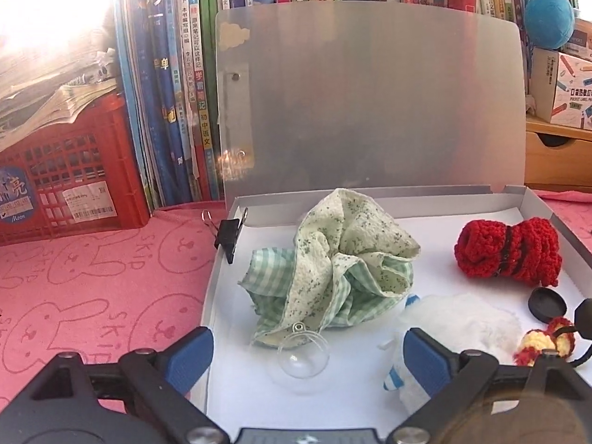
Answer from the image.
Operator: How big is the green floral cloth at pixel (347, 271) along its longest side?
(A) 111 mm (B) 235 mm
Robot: A
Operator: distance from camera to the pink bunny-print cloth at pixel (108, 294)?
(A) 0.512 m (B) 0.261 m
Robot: B
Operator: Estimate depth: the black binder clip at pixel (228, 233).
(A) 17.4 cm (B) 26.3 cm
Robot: B
